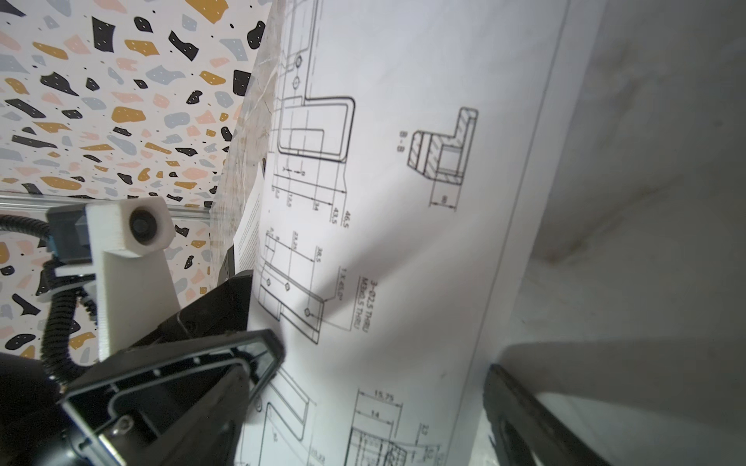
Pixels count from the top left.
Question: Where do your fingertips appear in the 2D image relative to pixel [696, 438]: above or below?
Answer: above

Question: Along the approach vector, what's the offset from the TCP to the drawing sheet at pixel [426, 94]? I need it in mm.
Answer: 31 mm

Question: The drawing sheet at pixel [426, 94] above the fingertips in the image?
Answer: yes

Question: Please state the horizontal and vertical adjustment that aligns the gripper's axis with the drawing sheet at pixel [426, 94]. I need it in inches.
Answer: 0.8 in to the right, 3.4 in up

